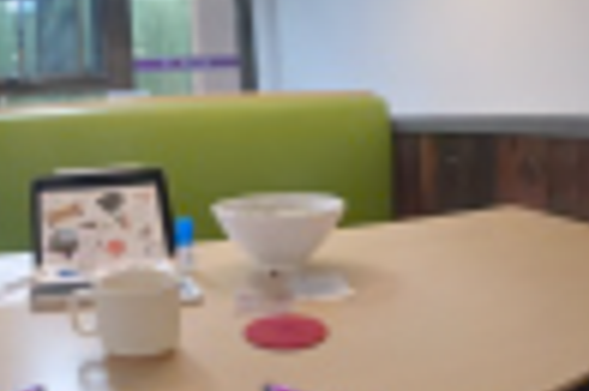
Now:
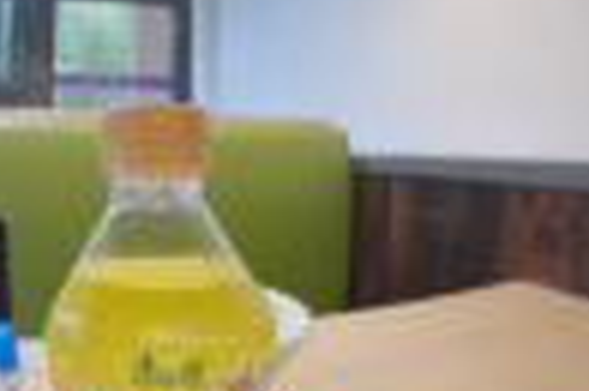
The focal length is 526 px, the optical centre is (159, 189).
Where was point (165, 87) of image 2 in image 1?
[233, 65]
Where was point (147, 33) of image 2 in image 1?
[211, 17]
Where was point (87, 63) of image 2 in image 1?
[160, 48]
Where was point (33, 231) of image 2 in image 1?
hidden
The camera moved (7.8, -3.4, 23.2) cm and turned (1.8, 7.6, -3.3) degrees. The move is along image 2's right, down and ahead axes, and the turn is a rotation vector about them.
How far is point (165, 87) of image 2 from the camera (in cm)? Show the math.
In image 1: (233, 65)
Lens distortion: small
Corrected for the turn = (233, 65) rotated by (-1.8, -7.6, 3.3) degrees = (169, 86)
Shift in x = 169 - 165 = 4 px, too small to triangulate
Depth by eye ≈ 301.5 cm
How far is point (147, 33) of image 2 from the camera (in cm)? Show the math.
In image 1: (211, 17)
Lens distortion: too large to triangulate
Depth by eye ≈ 296.2 cm
